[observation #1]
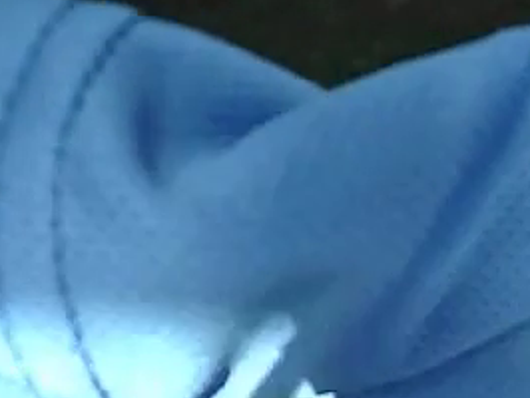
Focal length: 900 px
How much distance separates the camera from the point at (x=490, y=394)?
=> Approx. 12.2 cm.
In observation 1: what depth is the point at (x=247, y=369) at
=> Approx. 12.2 cm.
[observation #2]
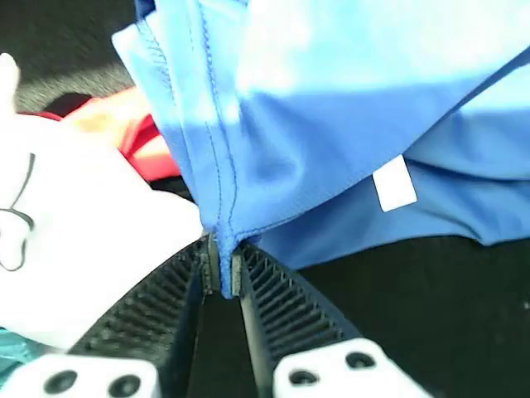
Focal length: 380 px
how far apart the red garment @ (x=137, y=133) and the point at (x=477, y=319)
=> Approx. 23.5 cm.
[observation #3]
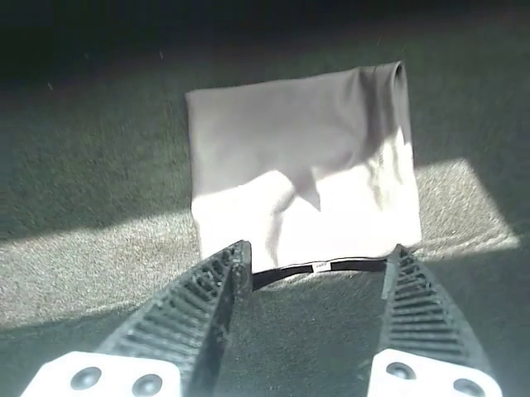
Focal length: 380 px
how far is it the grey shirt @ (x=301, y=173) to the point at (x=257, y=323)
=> Approx. 12.5 cm.
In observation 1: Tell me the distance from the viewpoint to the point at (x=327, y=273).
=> Approx. 11.6 cm.
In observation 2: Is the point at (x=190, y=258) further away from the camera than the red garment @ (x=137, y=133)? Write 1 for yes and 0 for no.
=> 0
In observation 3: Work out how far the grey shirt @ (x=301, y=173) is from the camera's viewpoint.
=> Approx. 31.2 cm.
